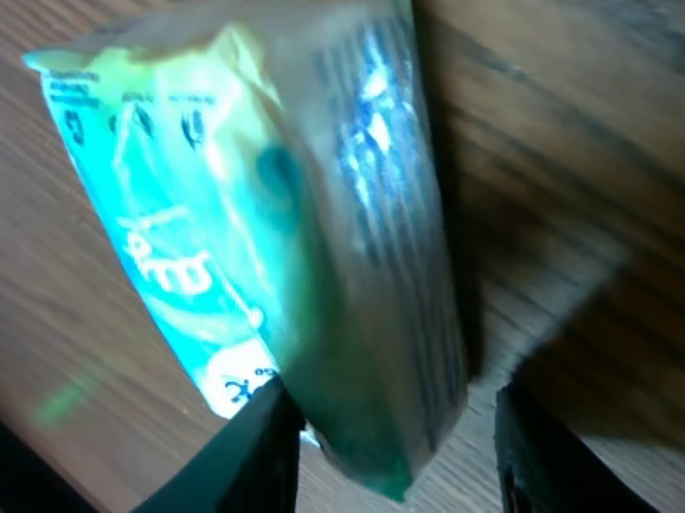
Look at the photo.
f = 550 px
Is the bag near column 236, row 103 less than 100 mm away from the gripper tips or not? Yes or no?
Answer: Yes
